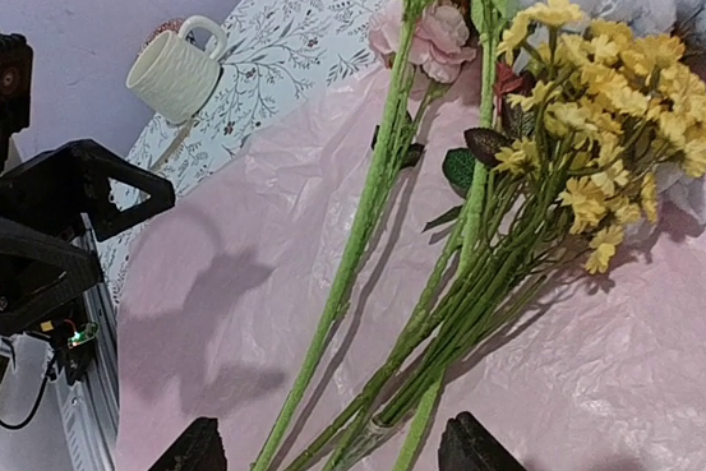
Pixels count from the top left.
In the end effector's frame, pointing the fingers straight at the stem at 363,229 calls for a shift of 0.9 inches right and 1.3 inches down.
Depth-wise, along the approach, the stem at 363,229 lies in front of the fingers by 6.9 inches.
